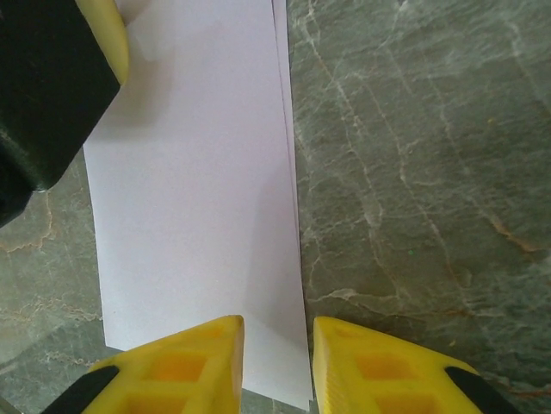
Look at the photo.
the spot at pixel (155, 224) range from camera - 12.3 cm
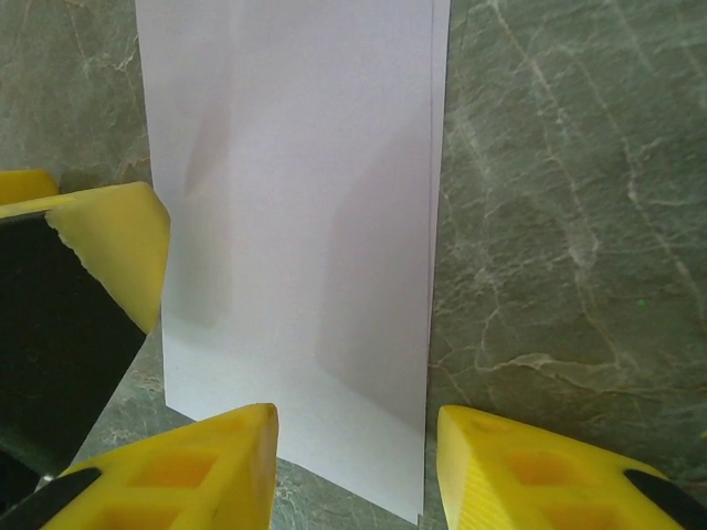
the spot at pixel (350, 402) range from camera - 10.7 cm
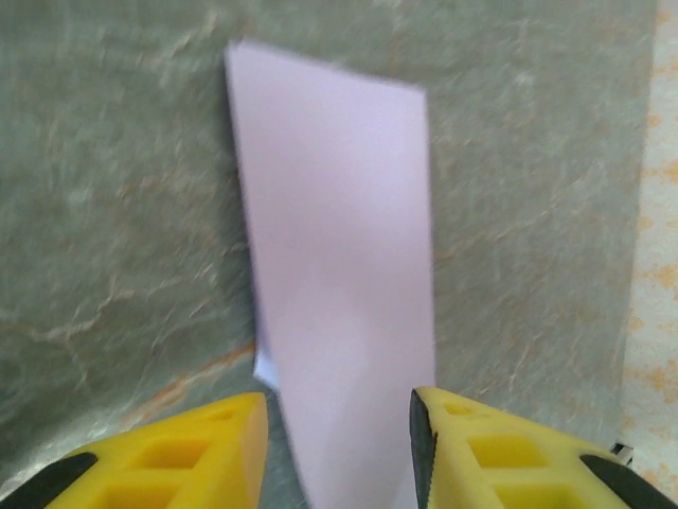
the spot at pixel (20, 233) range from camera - 8.9 cm
